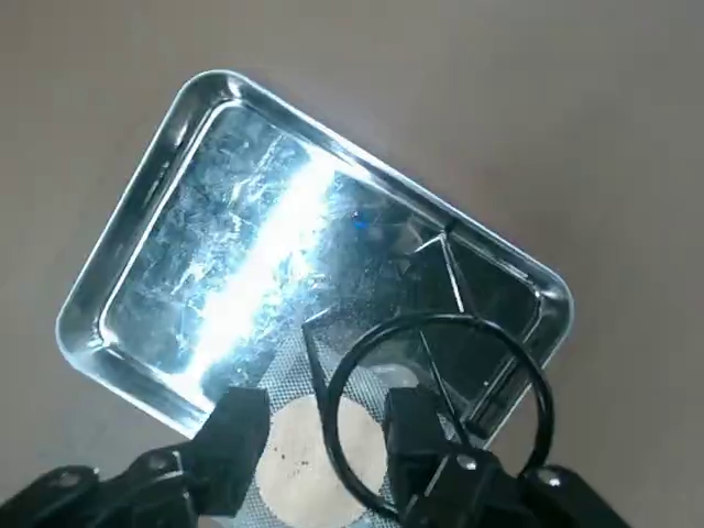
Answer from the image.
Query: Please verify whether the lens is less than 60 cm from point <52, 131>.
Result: Yes.
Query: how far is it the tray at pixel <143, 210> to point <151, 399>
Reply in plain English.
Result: Straight-line distance, the tray at pixel <143, 210> to point <151, 399>: 12.0 cm.
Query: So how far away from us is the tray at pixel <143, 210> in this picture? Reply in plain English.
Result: The distance between the lens and the tray at pixel <143, 210> is 26.5 cm.
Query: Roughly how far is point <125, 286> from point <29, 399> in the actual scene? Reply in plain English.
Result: Point <125, 286> and point <29, 399> are 10.7 cm apart.
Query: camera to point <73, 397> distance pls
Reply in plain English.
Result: The scene depth at point <73, 397> is 28.5 cm.
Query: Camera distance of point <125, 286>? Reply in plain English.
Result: Point <125, 286> is at a depth of 27.5 cm.
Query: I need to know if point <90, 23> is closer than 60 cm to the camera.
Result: Yes.
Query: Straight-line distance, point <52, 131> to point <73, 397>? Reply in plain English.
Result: The distance of point <52, 131> from point <73, 397> is about 17.5 cm.
